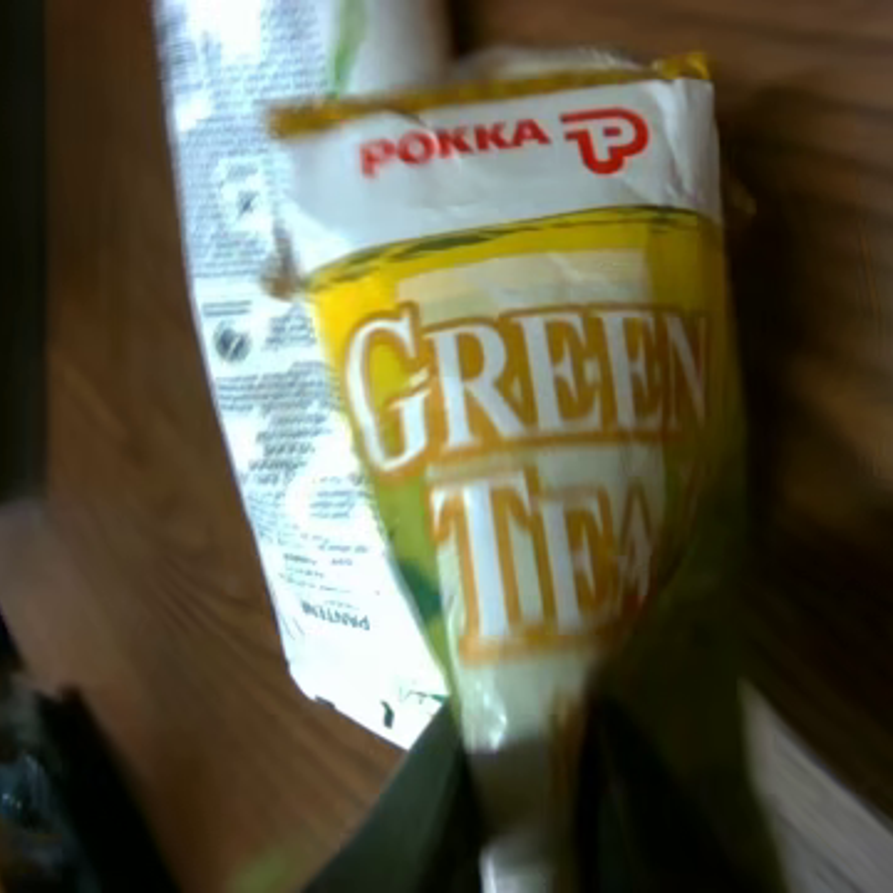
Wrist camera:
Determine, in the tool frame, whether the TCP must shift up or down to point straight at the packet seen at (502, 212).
up
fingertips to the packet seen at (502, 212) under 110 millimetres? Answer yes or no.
yes
